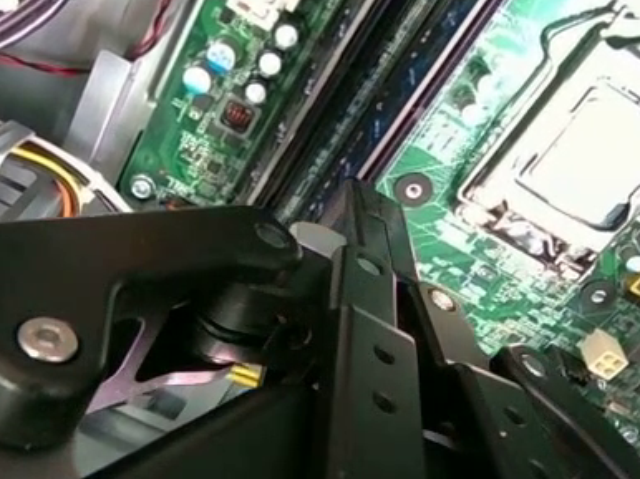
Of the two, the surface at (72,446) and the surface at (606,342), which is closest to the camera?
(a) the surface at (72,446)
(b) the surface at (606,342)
a

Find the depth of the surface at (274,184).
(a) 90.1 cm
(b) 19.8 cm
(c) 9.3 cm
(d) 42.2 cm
b

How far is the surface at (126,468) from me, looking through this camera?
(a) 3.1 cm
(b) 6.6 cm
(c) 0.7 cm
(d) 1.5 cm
b

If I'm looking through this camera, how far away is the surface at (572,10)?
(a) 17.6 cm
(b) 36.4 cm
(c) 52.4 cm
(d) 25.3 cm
a

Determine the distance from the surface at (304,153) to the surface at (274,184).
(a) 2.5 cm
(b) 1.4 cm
b

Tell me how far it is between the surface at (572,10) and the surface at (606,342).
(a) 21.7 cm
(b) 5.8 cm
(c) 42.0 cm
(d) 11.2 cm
d

